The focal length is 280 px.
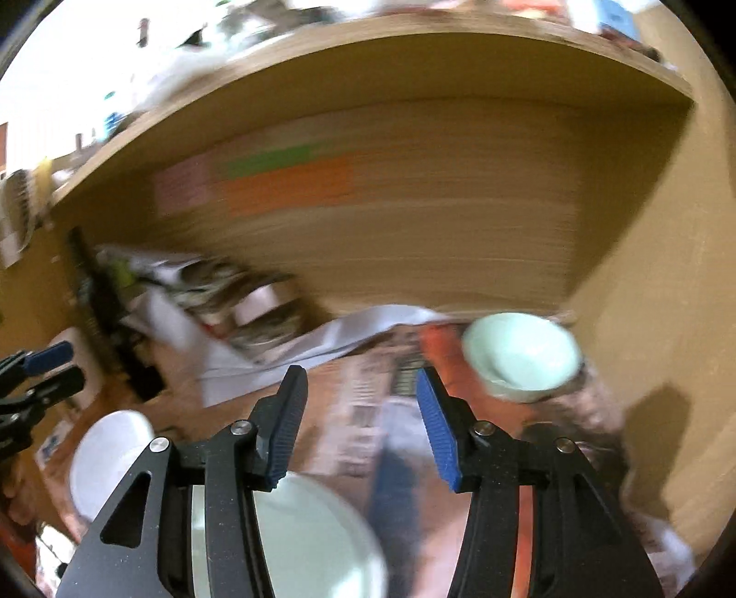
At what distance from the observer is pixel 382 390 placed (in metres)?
0.332

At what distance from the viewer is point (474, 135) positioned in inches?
12.03

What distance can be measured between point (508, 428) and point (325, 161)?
0.399 m

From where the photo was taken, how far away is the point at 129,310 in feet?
1.007

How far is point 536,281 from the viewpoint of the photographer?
390mm

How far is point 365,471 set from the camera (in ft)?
0.777

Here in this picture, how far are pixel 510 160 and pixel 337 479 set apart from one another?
1.420ft

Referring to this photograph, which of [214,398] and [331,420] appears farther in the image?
[214,398]

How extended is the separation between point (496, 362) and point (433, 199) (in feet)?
0.770

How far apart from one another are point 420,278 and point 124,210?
0.583m

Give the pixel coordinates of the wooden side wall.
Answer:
[653, 295]

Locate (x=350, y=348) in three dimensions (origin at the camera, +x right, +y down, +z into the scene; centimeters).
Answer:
(-1.3, 6.6, 40.6)

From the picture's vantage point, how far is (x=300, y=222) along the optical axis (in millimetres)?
403

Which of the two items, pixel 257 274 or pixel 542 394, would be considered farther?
pixel 257 274

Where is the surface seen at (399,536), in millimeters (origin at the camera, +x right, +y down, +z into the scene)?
(33, 190, 171)

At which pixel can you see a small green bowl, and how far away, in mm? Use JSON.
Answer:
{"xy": [520, 355], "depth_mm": 344}

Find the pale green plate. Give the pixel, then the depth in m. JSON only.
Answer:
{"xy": [317, 537], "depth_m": 0.169}

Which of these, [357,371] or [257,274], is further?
[257,274]

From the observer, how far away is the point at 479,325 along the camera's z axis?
1.179 feet

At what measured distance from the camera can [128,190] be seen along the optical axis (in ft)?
1.300
